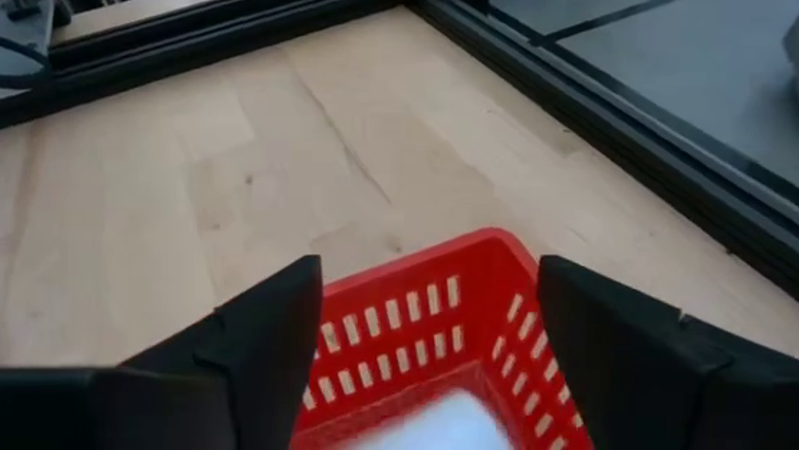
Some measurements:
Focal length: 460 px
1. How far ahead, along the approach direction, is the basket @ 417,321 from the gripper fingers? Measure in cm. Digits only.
2.8
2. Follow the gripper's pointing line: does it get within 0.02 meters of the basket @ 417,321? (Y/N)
N
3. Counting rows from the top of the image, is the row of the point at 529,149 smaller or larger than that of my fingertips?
smaller
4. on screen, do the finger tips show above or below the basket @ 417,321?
above
